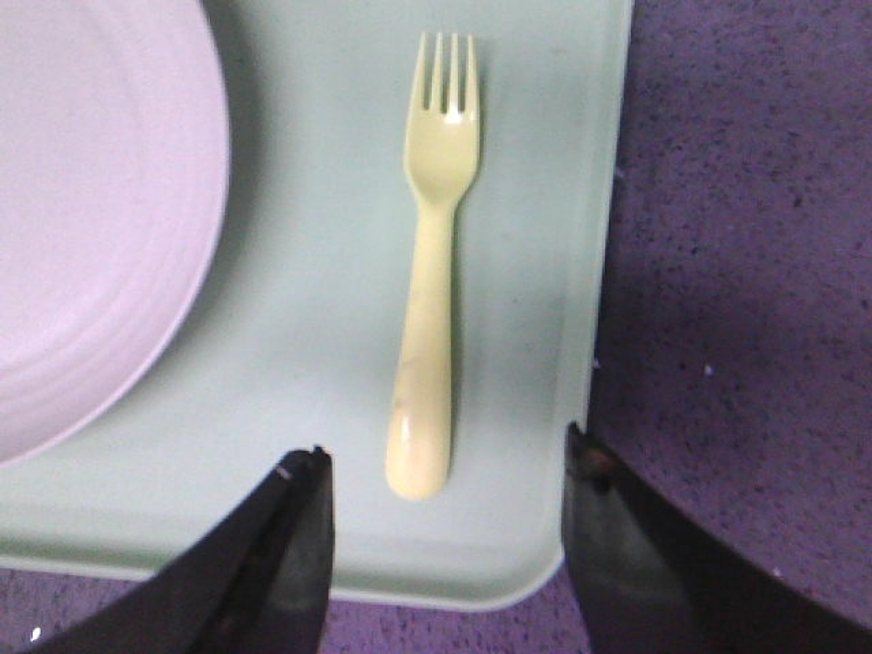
Cropping away the half of the image without the part of the tray at 279,361, which half would be kept, right or left?
1) right
2) left
2
To spot the tray at 279,361 near the beginning of an edge-to-edge sweep of the photo, should the sweep begin at the right or left edge?
1) right
2) left
2
Which way should the wrist camera pan, right or left, to bring the plate at 113,102 to the middle of the image?
1) left
2) right
1
If you ran np.flipud on the photo, which side would the plate at 113,102 appear on, right or left?
1) right
2) left
2
